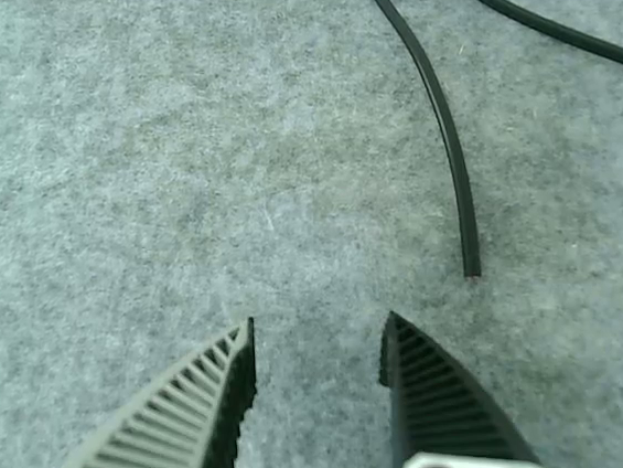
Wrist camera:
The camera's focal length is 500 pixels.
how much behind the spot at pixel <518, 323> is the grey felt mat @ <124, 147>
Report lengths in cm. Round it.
3

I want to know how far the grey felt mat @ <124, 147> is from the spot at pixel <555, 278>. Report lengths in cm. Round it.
16

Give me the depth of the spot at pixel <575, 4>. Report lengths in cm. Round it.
20

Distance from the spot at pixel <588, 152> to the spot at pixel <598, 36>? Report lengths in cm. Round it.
5

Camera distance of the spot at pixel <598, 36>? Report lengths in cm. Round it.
20

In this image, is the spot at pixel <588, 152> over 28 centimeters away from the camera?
No

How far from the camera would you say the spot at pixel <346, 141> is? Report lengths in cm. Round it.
19

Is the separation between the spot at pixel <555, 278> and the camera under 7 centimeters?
No

